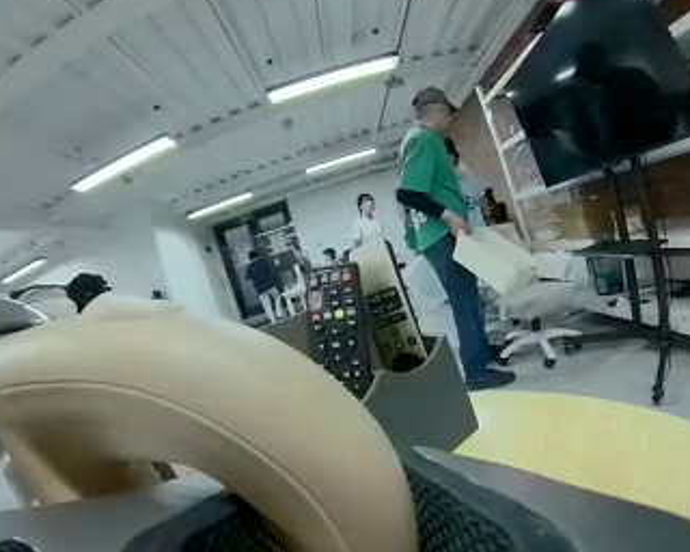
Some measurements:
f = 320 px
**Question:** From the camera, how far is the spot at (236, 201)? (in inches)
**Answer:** The camera is 206.9 inches from the spot at (236, 201).

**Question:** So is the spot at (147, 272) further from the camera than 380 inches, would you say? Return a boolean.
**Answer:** false

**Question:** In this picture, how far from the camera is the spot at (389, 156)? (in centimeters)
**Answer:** Approximately 516.8 centimeters.

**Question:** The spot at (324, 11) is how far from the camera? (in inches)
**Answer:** 88.8 inches or so.

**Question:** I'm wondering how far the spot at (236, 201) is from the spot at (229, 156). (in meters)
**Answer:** Looks like 0.943 meters.

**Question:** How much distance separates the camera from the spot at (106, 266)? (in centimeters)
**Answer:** The spot at (106, 266) sits about 443.5 centimeters away.

